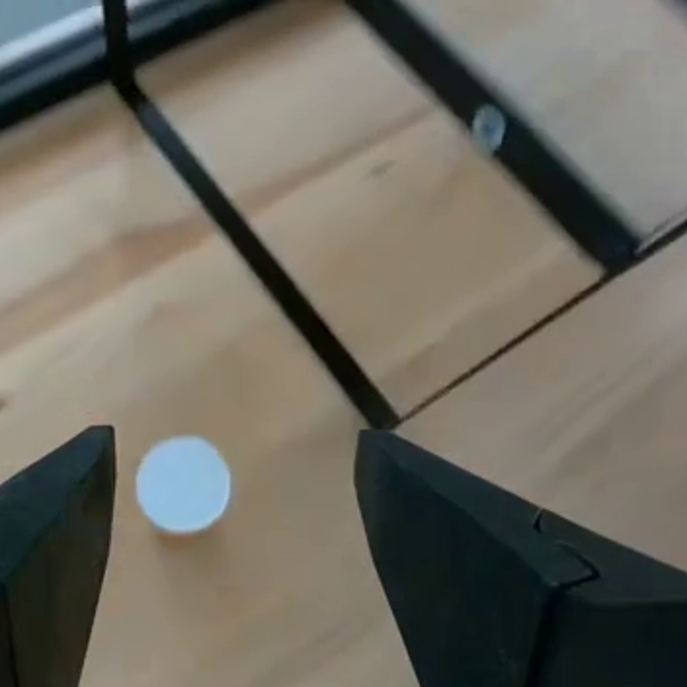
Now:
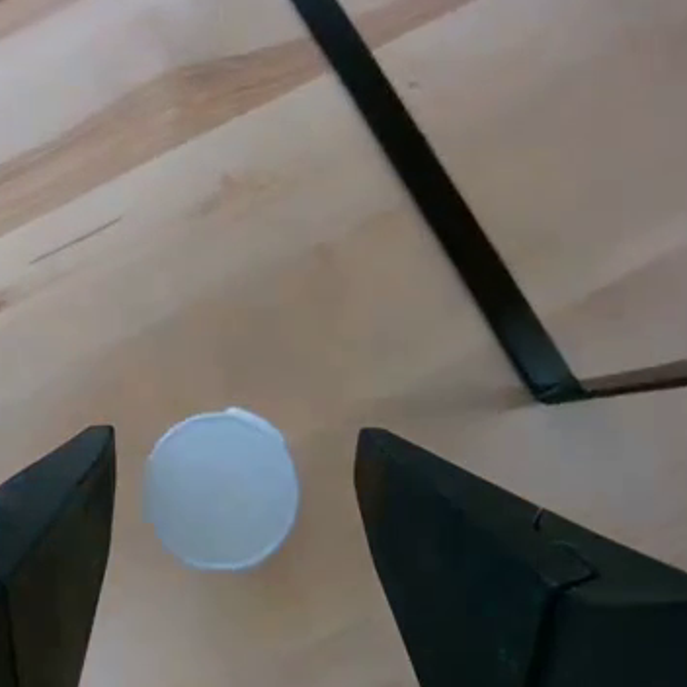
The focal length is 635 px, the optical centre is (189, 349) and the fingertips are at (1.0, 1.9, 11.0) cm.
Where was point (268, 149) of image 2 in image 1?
[184, 284]
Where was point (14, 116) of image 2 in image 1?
[5, 271]
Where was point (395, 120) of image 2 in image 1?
[265, 261]
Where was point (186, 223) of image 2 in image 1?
[133, 337]
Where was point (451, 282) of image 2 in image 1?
[313, 363]
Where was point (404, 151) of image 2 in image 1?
[274, 281]
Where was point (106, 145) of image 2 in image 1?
[73, 287]
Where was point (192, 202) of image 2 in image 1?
[136, 322]
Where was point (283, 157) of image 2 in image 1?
[195, 289]
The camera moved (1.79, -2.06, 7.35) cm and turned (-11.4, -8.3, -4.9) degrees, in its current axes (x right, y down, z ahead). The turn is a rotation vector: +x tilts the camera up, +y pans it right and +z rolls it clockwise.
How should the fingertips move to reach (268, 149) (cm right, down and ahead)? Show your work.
Match in image 1: (184, 284)
Lens distortion: small
With the camera's turn undone = (184, 284) rotated by (11.4, 8.3, 4.9) degrees = (290, 154)
Shift in x = 290 − 268 = 22 px
Pixels from centre = 290 − 189 = 101 px
Depth = (focal length × move right − pixels from centre × move ahead) ÷ shift = (635 × 1.79 − 101 × 7.35) ÷ 22 = (1136.65 − 742.35) ÷ 22 = 394.3 ÷ 22 = 17.9 cm
Right of the camera = (x − centre x) × depth ÷ focal length = (268 − 189) × 17.9 ÷ 635 = 2.2 cm
Down from the camera = (y − centre y) × depth ÷ focal length = (149 − 349) × 17.9 ÷ 635 = -5.6 cm
Offset = (right, down, depth) − fingertips = (2.2, -5.6, 17.9) − (1.0, 1.9, 11.0) = (1.2, -7.5, 6.9) cm
Is that point where the fingertips would close? no
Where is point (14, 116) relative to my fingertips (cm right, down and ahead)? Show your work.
Match in image 1: (5, 271)
Lens distortion: small
With the camera's turn undone = (5, 271) rotated by (11.4, 8.3, 4.9) degrees = (108, 130)
Shift in x = 108 − 14 = 94 px
Pixels from centre = 108 − 189 = -81 px
Depth = (focal length × move right − pixels from centre × move ahead) ÷ shift = (635 × 1.79 − (-81) × 7.35) ÷ 94 = (1136.65 − (-595.35)) ÷ 94 = 1732 ÷ 94 = 18.4 cm
Right of the camera = (x − centre x) × depth ÷ focal length = (14 − 189) × 18.4 ÷ 635 = -5.1 cm
Down from the camera = (y − centre y) × depth ÷ focal length = (116 − 349) × 18.4 ÷ 635 = -6.8 cm
Offset = (right, down, depth) − fingertips = (-5.1, -6.8, 18.4) − (1.0, 1.9, 11.0) = (-6.1, -8.7, 7.4) cm
Is that point where the fingertips would close? no
